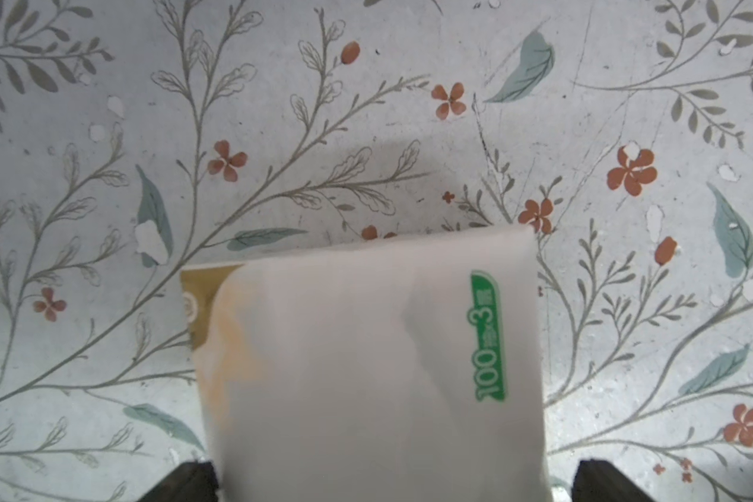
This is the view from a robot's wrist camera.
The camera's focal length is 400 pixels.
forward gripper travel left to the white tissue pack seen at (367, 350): 1cm.
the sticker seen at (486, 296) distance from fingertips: 5cm.
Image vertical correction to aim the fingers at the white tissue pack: Up.
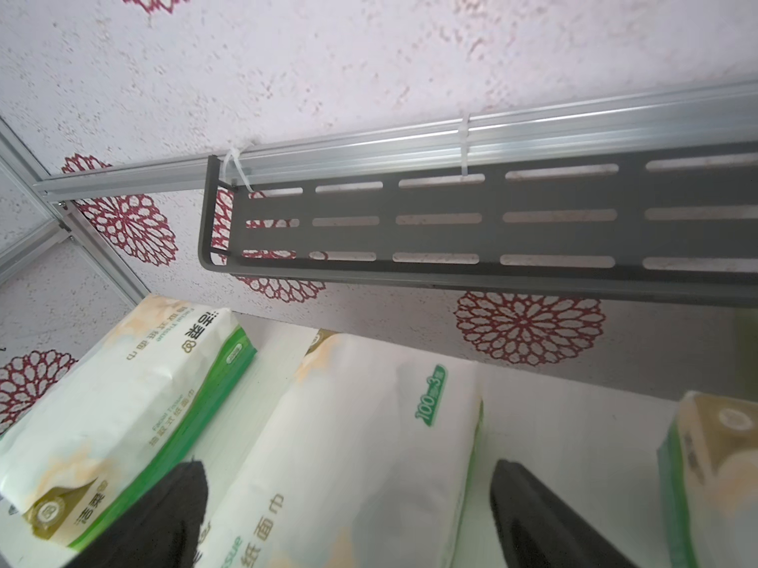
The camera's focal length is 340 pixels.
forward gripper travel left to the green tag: 4cm.
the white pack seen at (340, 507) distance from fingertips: 3cm.
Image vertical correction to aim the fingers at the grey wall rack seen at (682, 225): Up.
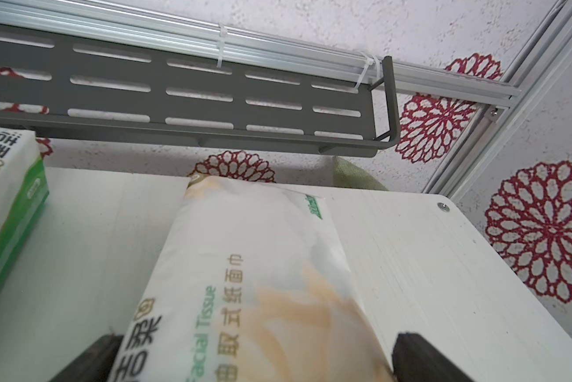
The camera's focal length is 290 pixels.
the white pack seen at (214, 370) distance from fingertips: 3cm.
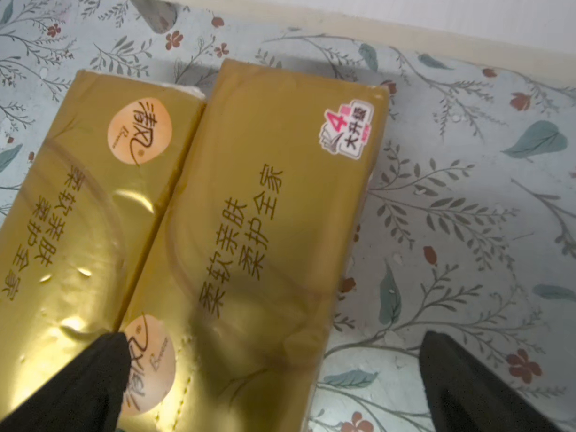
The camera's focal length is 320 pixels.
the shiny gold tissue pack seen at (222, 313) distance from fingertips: 3cm.
